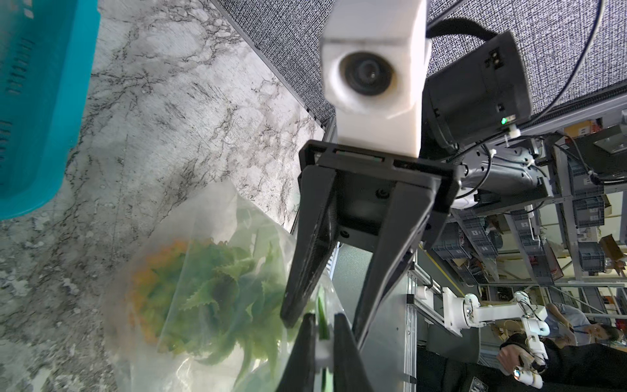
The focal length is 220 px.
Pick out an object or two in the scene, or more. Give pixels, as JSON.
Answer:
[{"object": "pineapple", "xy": [210, 292]}]

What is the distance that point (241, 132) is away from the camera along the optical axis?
0.42m

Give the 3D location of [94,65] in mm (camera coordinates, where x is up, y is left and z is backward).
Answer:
(164, 293, -284)

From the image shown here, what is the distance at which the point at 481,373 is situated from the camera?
0.86 m

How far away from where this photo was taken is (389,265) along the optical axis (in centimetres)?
10.7

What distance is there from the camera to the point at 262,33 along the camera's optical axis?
52.8cm

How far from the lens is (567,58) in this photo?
0.45 m

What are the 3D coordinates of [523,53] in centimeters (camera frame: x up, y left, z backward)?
(28.6, -42.2, -45.4)

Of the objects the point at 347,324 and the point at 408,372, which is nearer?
the point at 347,324

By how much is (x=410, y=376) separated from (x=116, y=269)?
782 millimetres

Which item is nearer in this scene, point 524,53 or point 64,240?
point 64,240

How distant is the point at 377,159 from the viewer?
0.412 ft

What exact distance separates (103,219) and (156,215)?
0.169 feet

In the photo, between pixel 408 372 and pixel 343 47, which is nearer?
pixel 343 47

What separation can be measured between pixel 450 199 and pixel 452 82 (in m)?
0.08

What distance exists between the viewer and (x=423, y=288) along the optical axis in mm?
830

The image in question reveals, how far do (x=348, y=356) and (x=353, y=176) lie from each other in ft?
0.27

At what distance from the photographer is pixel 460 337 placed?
3.100ft
